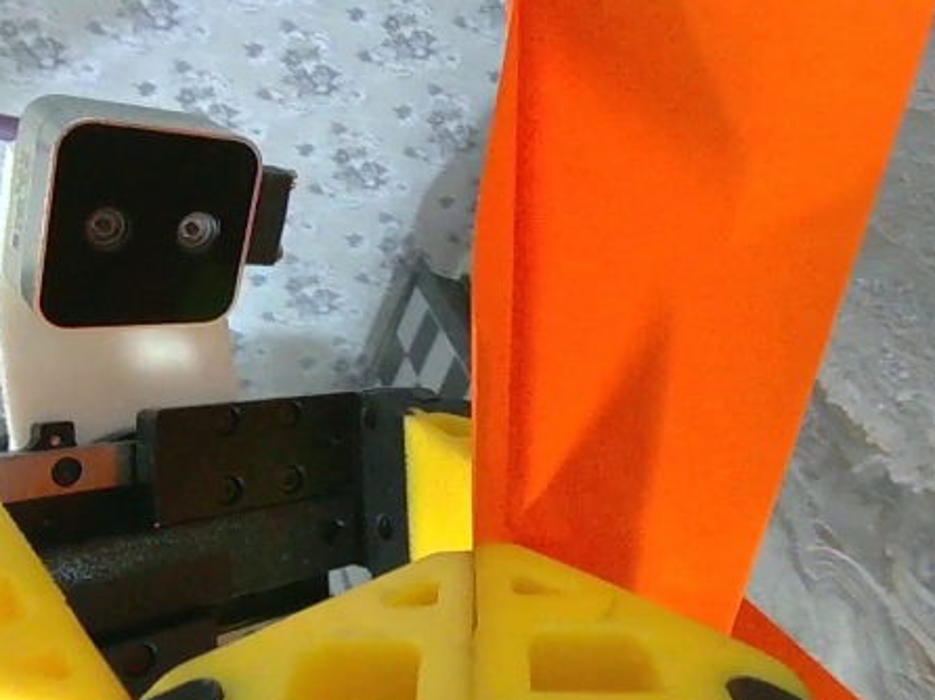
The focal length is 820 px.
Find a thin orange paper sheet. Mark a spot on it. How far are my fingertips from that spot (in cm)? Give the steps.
Where the fingertips would meet: pixel (475, 589), depth ~ 9.3 cm
Thin orange paper sheet: pixel (699, 112), depth ~ 8.8 cm
Ahead = object depth - fingertip depth = 8.8 - 9.3 = -0.5 cm
Right of the fingertips ~ 2.4 cm
Down from the fingertips ~ -5.4 cm
Total distance = sqrt(ahead**2 + right**2 + down**2) = sqrt((-0.5)**2 + 2.4**2 + (-5.4)**2) = 5.9 cm
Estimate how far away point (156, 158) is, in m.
0.159
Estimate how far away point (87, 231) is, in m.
0.155
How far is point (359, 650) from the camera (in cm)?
7.1
